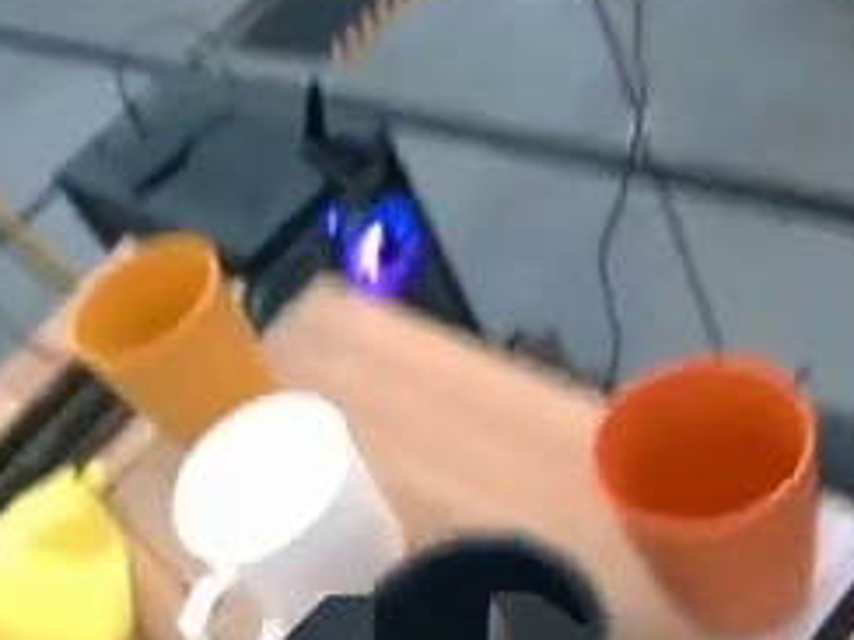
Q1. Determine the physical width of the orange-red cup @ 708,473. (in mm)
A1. 74 millimeters

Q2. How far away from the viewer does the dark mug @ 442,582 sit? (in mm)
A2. 447 millimeters

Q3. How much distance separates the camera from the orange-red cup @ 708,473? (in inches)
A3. 17.6 inches

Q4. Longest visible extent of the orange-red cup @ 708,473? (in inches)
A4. 4.1 inches

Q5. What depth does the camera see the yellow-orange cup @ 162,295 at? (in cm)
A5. 61.2 centimeters

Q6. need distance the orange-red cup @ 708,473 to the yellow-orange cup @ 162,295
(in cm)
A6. 30.6 centimeters

